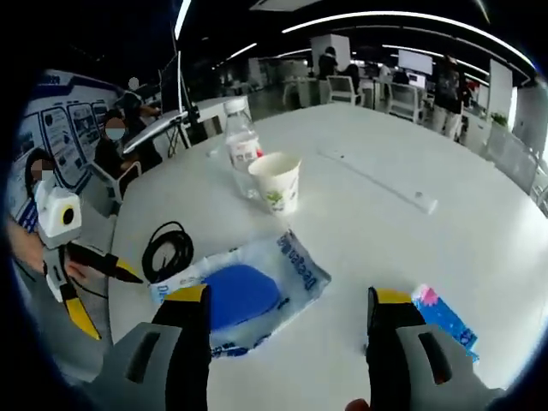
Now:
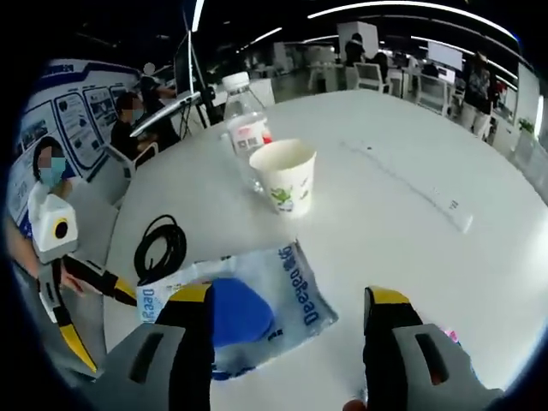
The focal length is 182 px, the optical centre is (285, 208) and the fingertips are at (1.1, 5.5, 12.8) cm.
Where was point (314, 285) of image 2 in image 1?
[309, 258]
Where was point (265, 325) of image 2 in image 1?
[273, 298]
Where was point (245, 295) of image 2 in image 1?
[252, 277]
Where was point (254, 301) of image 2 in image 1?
[261, 281]
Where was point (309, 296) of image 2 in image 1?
[306, 267]
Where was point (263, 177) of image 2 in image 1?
[260, 182]
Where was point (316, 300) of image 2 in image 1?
[312, 268]
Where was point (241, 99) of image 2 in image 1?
[238, 121]
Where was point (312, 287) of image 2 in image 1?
[307, 260]
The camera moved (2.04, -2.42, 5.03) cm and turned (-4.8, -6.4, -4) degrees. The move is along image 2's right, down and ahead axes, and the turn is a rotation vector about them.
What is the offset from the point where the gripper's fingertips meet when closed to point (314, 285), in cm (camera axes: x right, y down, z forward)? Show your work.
Same point in image 1: (309, 258)
Lens distortion: too large to triangulate
Depth ≈ 14.2 cm
Right of the camera ≈ 2.5 cm
Down from the camera ≈ 6.5 cm
From the fingertips = (right, down, depth) − fingertips = (2.5, 6.5, 14.2) − (1.1, 5.5, 12.8) = (1.4, 1.0, 1.4) cm
Between the fingers? maybe
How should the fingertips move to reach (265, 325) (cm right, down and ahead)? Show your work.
Same point in image 1: (273, 298)
Lens distortion: too large to triangulate
Depth ≈ 13.6 cm
Right of the camera ≈ -1.7 cm
Down from the camera ≈ 10.4 cm
From the fingertips = (right, down, depth) − fingertips = (-1.7, 10.4, 13.6) − (1.1, 5.5, 12.8) = (-2.8, 4.9, 0.8) cm
Between the fingers? no
